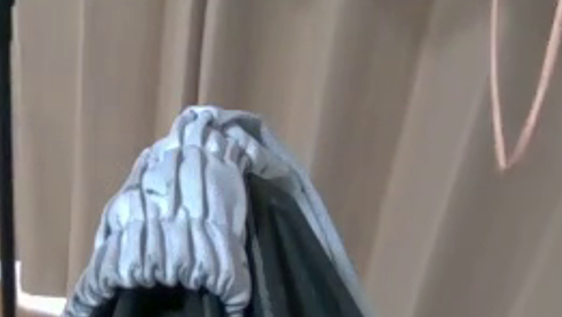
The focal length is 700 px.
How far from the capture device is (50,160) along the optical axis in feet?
3.801

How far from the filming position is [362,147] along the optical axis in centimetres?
86.7

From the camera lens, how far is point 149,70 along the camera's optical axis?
98.1cm

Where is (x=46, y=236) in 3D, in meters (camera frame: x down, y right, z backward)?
(0.143, -0.433, -1.242)

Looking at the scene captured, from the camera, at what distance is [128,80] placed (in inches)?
39.02

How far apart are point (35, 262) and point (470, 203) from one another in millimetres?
823

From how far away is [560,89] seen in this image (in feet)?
2.533

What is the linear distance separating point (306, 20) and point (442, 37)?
0.510 ft

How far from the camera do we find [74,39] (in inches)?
40.88

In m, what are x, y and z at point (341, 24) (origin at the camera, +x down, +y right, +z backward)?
(-0.148, 0.064, -0.822)

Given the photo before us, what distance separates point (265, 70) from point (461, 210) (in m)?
0.291

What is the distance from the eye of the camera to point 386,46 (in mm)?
805

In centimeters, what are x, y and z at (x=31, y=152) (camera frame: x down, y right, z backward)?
(-1.2, -42.9, -116.2)

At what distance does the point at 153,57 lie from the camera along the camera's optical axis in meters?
0.972

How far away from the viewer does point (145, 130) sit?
41.06 inches

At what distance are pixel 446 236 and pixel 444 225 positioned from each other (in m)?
0.014
